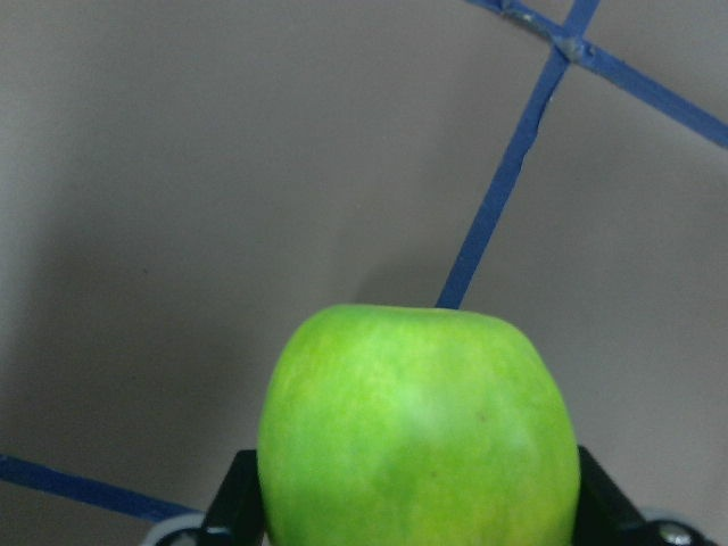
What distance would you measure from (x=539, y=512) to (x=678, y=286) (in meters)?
0.165

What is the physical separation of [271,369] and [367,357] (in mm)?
90

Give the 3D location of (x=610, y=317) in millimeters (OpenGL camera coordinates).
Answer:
(108, -19, -235)

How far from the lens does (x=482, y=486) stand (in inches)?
4.59

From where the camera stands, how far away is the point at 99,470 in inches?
8.04

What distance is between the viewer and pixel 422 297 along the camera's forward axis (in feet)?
0.715

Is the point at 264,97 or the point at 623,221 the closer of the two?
the point at 264,97

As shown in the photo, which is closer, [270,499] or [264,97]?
[270,499]

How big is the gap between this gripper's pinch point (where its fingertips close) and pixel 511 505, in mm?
48

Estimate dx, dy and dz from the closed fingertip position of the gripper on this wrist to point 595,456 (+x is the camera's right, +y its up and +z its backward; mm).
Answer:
(93, -26, -83)

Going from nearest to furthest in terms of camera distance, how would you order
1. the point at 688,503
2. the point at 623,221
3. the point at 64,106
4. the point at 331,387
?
the point at 331,387
the point at 64,106
the point at 623,221
the point at 688,503

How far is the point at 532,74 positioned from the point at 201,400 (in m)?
0.186

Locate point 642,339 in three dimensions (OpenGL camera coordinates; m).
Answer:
(0.125, -0.029, -0.239)

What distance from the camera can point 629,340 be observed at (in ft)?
0.782

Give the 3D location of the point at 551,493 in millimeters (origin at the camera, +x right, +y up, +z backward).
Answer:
(43, -50, -122)

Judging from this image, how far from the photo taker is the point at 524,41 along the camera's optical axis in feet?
0.693

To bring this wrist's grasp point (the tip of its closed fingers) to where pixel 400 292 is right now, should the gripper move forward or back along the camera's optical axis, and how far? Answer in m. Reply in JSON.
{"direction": "forward", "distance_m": 0.056}

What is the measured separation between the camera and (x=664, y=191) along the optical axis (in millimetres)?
232

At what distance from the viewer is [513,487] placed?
0.118 metres

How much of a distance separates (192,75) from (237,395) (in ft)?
0.401

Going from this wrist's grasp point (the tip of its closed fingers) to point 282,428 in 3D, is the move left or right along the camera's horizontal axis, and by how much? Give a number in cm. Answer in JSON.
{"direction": "left", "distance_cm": 3.3}

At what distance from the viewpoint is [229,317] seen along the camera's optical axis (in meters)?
0.205

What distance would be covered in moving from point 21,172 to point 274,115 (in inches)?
3.60

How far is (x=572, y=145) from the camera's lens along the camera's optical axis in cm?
22.1

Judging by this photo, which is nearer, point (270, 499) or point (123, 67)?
point (270, 499)

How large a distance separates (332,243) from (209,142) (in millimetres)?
59

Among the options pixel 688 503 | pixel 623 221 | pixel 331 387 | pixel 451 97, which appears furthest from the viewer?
pixel 688 503
